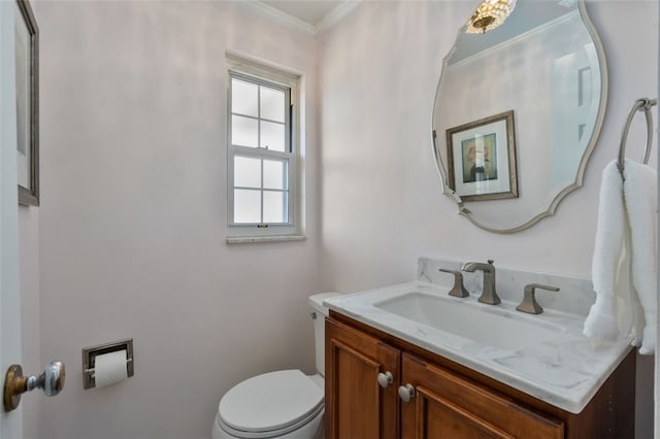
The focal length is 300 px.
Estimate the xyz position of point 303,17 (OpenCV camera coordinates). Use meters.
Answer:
(-0.17, -1.28, 1.91)

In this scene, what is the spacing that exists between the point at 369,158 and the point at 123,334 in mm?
1493

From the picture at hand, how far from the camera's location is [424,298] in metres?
1.24

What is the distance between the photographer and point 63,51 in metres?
1.29

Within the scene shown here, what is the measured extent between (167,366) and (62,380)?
3.83 ft

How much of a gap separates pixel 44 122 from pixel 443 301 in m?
1.77

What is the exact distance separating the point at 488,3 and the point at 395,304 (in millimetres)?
1213

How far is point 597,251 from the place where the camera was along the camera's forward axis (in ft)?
2.37

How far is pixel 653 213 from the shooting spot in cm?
68

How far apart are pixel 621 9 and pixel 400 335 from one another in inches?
44.6

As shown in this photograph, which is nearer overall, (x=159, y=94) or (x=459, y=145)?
(x=459, y=145)

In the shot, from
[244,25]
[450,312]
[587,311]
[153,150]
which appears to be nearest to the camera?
[587,311]

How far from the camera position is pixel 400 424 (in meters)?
0.83

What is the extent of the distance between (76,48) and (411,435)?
1.93m

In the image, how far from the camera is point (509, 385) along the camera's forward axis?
0.61 metres

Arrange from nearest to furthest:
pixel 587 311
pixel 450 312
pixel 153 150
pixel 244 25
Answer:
pixel 587 311
pixel 450 312
pixel 153 150
pixel 244 25

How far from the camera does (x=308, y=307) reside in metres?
2.00

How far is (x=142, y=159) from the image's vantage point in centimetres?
146

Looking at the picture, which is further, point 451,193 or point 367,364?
point 451,193

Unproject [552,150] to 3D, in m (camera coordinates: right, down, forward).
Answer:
(0.74, -0.23, 1.01)

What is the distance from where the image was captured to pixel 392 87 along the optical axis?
1.53 metres

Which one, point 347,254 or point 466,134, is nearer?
point 466,134

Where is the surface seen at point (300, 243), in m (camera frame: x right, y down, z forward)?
(-0.19, 0.16, 1.98)
